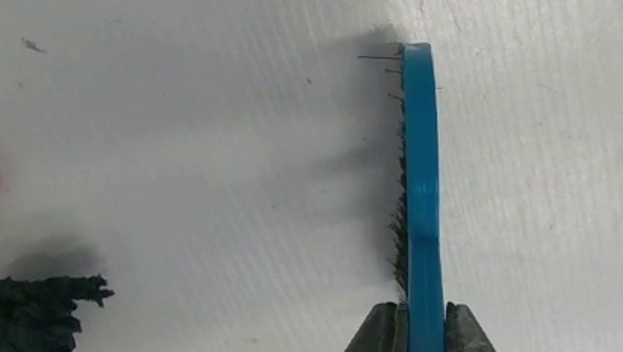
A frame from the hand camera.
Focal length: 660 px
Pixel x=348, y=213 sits 0.250 m from the camera.
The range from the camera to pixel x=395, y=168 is 0.245 m.
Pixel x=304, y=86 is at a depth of 0.237 m.
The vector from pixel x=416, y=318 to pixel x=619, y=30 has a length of 0.164 m.
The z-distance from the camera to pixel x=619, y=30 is 0.229 m.
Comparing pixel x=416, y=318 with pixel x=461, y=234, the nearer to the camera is pixel x=416, y=318.
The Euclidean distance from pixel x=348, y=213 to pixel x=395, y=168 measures 0.025 m.
